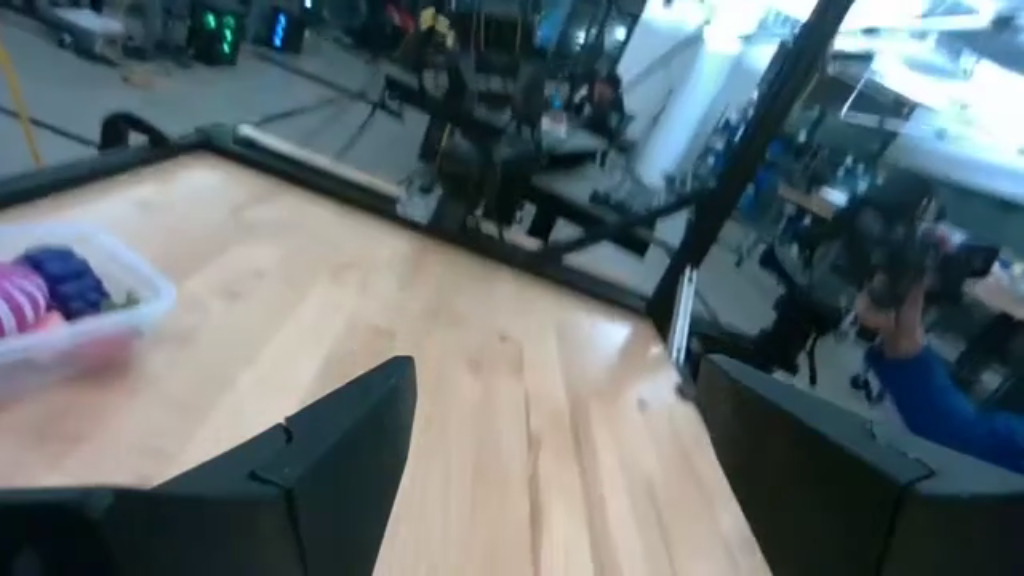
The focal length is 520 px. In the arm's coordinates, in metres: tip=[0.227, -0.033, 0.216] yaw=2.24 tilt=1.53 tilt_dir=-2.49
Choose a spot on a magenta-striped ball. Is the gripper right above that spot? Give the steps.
Magenta-striped ball: at (23, 287)
Spot straight below the gripper: below the image
Offset right in the image: about -0.260 m
Offset up in the image: about 0.185 m
Image right, in the arm's axes = (cos(yaw), sin(yaw)) = (cos(2.24), sin(2.24)) = (-0.620, 0.784)
Image up, in the arm's axes = (-sin(yaw), cos(yaw)) = (-0.784, -0.620)
Move = offset right * image right + offset up * image up = -0.260 * (-0.620, 0.784) + 0.185 * (-0.784, -0.620) = (0.016, -0.319) m
New position = tip + move = (0.227, -0.033) + (0.016, -0.319) = (0.243, -0.352) m
Distance to move = sqrt(0.016^2 + (-0.319)^2) = 0.319 m
Lined up (within 0.02 m)? 0.319 >= 0.02, so no
